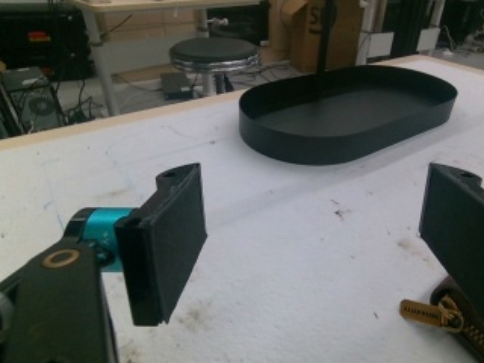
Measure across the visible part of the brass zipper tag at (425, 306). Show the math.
Real size ~ 2.9 cm
Edges: (403, 300), (463, 317)
Apparent size = sqrt((463 - 403)**2 + (317 - 300)**2) = 62 px
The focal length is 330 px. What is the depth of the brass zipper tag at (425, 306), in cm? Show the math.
Distance = focal length * real size / apparent size = 330 * 2.9 / 62 = 15.4 cm
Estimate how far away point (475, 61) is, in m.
3.213
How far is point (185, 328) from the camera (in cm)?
16.5
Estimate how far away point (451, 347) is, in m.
0.162
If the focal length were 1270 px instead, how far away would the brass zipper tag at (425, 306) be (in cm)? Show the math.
Distance = focal length * real size / apparent size = 1270 * 2.9 / 62 = 59.4 cm
